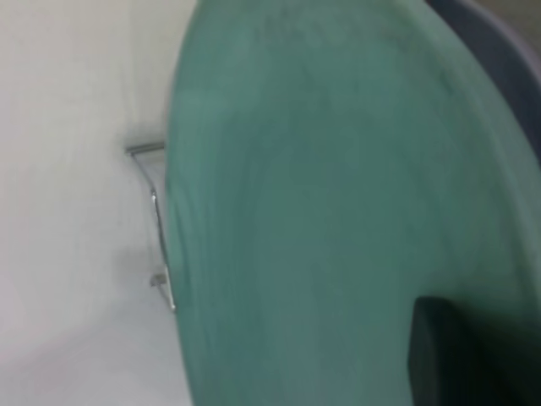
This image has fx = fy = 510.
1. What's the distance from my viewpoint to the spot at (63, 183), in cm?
31.8cm
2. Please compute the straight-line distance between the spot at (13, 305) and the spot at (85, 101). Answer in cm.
13.3cm
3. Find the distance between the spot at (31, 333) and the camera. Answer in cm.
32.3cm
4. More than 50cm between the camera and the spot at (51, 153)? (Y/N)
N
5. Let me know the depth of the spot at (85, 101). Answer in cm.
31.6cm
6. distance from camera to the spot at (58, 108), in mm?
312mm
